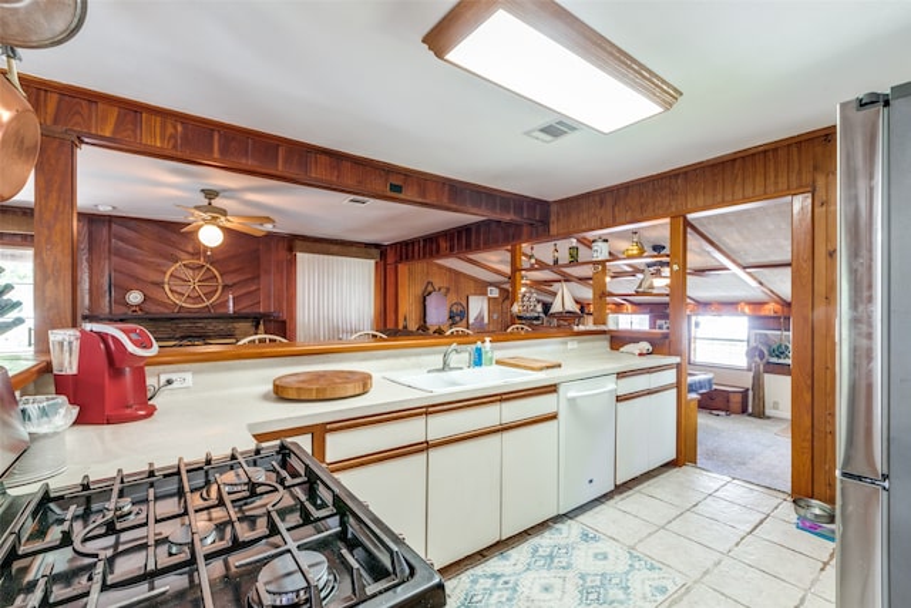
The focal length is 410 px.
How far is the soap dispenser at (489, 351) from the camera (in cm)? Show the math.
Edges: (488, 336), (488, 366)
Real size ≈ 19.1 cm
Apparent size = 366 - 336 = 30 px
Depth = focal length · real size / apparent size = 410 · 19.1 / 30 = 261.0 cm
